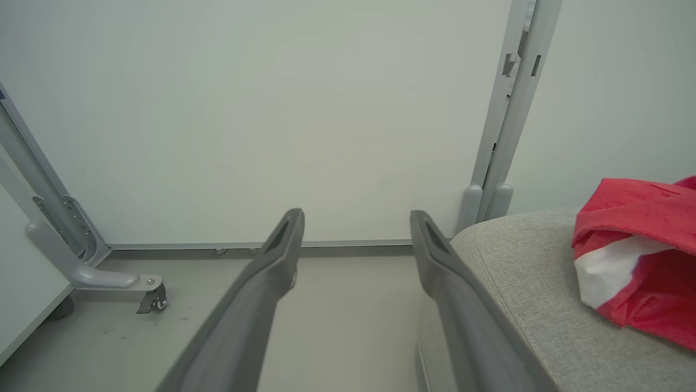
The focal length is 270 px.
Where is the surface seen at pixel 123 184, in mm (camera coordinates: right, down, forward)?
(-513, -24, 597)

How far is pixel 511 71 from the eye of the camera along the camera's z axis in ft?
1.54

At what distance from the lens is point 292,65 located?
467mm

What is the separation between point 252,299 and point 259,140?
0.51 meters

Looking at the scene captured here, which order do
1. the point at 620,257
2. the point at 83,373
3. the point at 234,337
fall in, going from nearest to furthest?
the point at 234,337
the point at 620,257
the point at 83,373

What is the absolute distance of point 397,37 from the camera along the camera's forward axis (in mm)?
443

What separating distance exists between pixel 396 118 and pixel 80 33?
58.1cm

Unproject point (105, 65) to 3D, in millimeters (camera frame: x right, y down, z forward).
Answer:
(-440, -236, 462)

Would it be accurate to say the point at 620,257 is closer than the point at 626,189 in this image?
Yes

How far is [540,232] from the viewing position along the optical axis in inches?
11.62

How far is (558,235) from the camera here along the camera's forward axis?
285 mm

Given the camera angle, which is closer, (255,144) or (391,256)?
(255,144)

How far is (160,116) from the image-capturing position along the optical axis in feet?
1.69

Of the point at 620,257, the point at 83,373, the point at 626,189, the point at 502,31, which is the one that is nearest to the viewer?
the point at 620,257

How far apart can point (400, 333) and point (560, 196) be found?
478 millimetres

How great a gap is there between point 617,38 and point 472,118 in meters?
0.27

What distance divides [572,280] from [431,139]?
35.7cm

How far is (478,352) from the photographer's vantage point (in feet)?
0.18

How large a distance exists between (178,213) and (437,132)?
622 millimetres

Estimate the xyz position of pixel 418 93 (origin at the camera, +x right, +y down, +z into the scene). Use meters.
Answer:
(0.131, -0.187, 0.491)

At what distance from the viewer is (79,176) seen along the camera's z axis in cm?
58.5

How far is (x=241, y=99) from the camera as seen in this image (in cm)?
49.8

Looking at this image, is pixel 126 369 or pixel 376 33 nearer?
pixel 376 33
